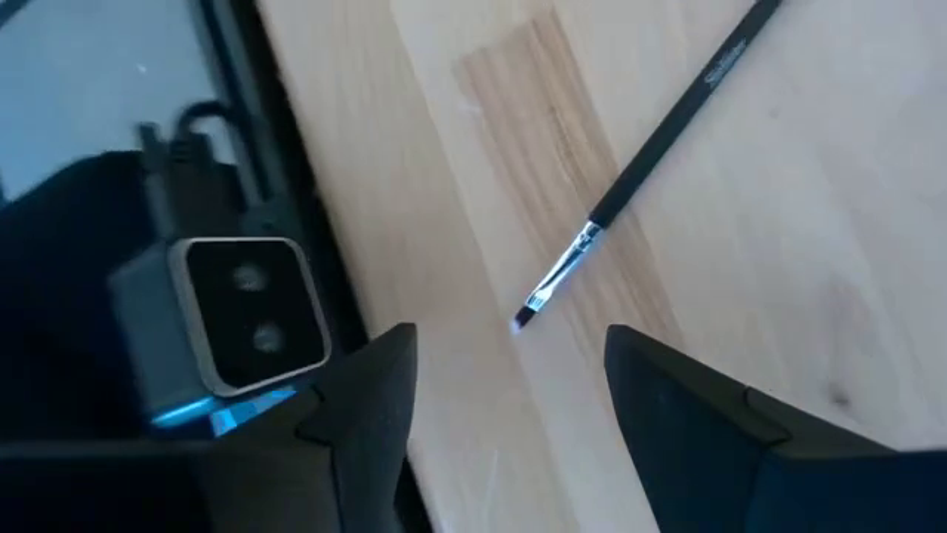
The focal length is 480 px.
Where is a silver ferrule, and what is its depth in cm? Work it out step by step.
Position in the image: (583, 242)
Opposite edges: (531, 308), (596, 226)
Size in pixels = sqrt((596 - 531)**2 + (308 - 226)**2) = 105 px
Real size ~ 3.1 cm
Depth = focal length * real size / size in pixels = 480 * 3.1 / 105 = 14.2 cm
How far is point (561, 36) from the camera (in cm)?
13.9
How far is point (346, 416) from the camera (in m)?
0.06
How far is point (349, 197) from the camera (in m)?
0.17
